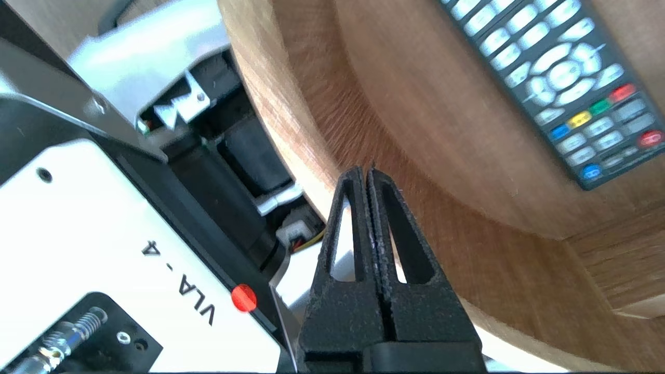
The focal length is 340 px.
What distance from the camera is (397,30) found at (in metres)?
0.196

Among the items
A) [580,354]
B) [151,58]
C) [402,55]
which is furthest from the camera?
[151,58]

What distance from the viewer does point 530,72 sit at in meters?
0.177

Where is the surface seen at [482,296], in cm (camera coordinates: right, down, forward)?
(7.3, 5.3, 16.2)

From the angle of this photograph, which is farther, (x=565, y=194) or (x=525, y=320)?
(x=565, y=194)

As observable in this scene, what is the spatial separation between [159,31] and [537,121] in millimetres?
475

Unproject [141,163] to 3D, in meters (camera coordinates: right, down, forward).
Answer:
(-0.125, -0.016, 0.220)

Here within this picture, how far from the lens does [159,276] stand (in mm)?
193

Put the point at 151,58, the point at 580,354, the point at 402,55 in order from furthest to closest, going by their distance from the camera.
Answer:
the point at 151,58, the point at 402,55, the point at 580,354

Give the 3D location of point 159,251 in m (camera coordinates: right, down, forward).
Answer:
(-0.104, 0.038, 0.201)

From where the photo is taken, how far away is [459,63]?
0.646ft

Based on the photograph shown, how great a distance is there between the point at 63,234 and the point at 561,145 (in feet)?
0.909

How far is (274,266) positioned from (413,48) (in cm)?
22.6

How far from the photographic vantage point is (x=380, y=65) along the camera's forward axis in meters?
0.207

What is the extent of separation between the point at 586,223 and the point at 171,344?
0.886 feet

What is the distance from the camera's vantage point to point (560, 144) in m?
0.190

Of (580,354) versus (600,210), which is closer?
(580,354)

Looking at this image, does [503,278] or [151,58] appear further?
[151,58]

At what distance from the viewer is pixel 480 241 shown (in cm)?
20.5

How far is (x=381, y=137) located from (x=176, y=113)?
18.09 inches

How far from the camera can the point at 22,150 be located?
0.178 metres

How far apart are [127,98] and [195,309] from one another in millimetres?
448

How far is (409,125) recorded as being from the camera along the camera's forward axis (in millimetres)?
220
